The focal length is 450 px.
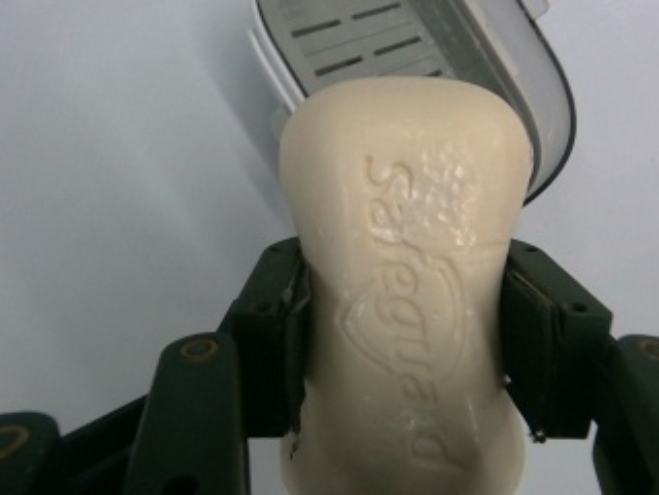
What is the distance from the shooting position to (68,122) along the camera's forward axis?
18.6 cm

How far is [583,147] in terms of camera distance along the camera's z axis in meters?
0.209

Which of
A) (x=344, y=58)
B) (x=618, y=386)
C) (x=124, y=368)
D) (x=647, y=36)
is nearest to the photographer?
(x=618, y=386)

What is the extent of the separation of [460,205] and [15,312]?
0.176 metres

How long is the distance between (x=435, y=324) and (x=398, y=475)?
0.091 ft

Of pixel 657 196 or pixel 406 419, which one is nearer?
pixel 406 419

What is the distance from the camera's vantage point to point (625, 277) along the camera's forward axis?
0.663ft

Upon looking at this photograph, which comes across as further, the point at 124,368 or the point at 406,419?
the point at 124,368

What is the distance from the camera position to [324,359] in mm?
86

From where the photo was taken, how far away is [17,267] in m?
0.180

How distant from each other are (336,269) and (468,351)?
0.029 m

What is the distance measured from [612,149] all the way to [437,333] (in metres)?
0.188

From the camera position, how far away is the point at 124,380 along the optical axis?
17.9cm

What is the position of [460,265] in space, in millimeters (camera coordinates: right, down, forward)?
(24, 3, 81)

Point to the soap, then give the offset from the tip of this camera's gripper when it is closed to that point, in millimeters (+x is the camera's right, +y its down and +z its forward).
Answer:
(404,287), offset (-3, -1, -31)

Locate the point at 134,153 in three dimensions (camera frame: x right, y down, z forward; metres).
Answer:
(-0.079, -0.038, 0.188)

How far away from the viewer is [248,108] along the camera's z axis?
0.634ft

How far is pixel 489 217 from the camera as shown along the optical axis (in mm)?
83

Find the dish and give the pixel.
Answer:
(532,114)
